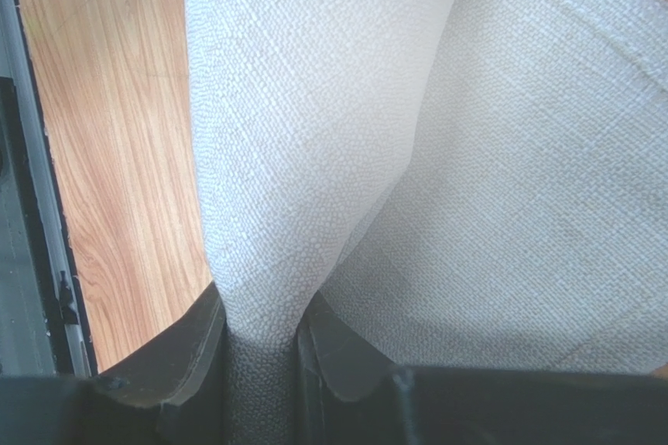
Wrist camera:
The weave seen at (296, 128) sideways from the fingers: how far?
right: 0.8 centimeters
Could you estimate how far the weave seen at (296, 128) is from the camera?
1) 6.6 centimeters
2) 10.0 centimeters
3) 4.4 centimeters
2
